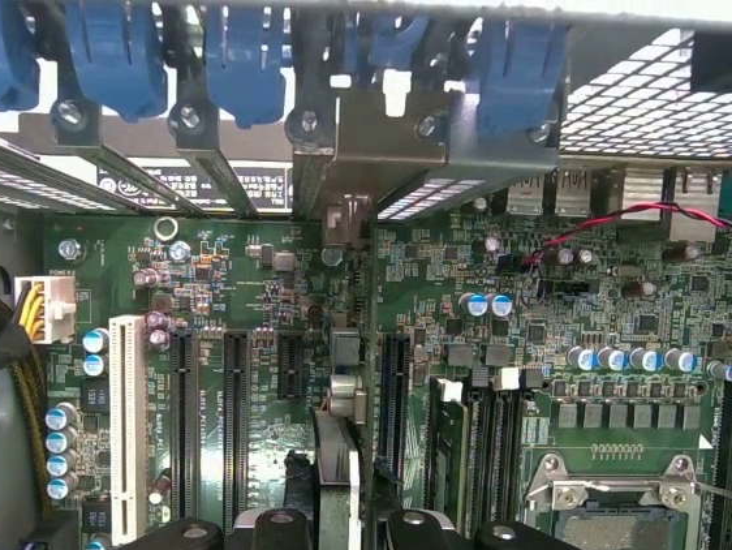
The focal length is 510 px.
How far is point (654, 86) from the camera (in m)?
0.104
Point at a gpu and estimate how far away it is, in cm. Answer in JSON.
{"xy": [337, 515], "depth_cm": 12.7}
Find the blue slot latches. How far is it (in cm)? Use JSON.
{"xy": [245, 59], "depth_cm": 7.5}
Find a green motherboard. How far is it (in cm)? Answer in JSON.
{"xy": [289, 274], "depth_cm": 19.9}
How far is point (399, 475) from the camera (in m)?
0.203
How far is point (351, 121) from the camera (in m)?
0.090
